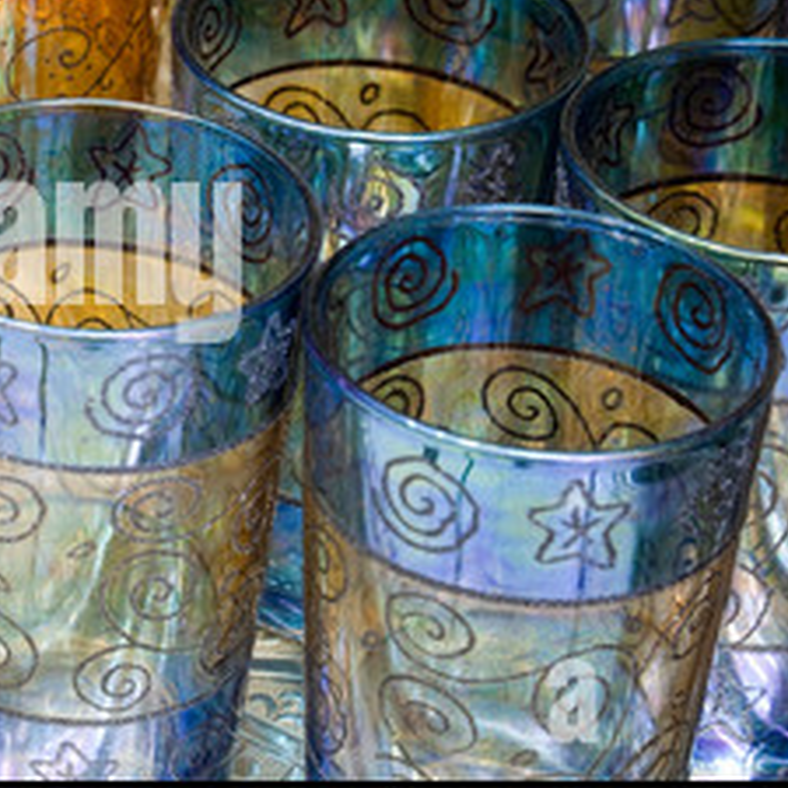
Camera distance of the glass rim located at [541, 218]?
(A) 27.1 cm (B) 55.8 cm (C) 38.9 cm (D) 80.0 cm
B

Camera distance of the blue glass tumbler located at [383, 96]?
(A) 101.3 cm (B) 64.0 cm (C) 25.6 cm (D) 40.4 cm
B

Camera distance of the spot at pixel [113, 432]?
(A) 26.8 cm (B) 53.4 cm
B

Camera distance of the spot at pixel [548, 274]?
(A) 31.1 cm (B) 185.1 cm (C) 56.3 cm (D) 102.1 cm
C

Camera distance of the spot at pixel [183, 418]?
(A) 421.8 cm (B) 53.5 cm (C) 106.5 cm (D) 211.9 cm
B

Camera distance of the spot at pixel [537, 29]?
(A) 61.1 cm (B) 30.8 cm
A

